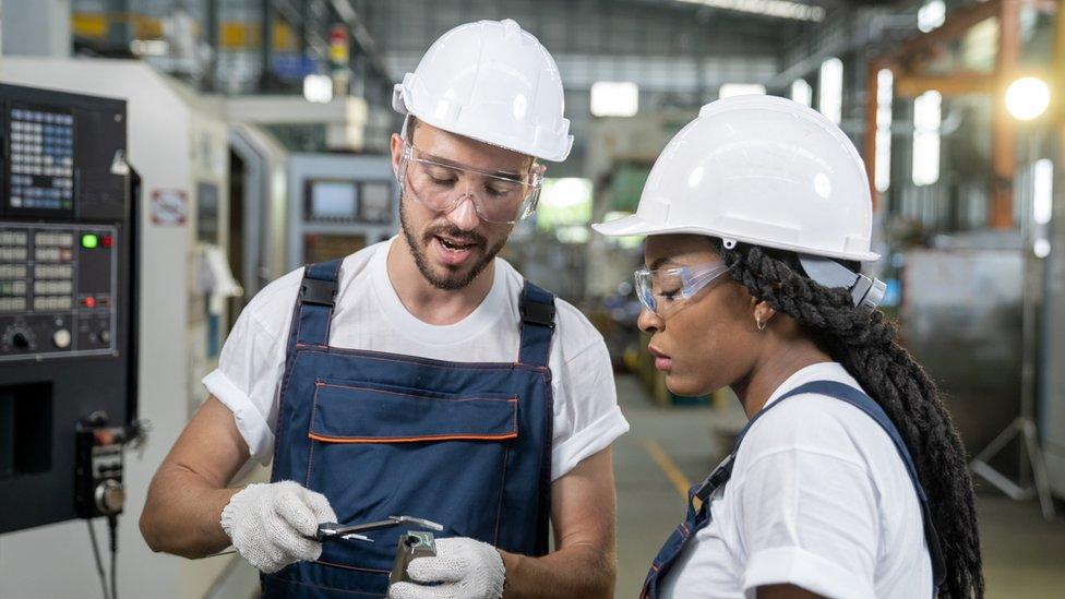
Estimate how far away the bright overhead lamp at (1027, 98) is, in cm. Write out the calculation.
Edges: (1003, 98), (1050, 98)
Real size: about 28.9 cm
Size in the image = 1050 - 1003 = 47 px
Focal length: about 1010 px
Depth = focal length * real size / size in the image = 1010 * 28.9 / 47 = 621.0 cm
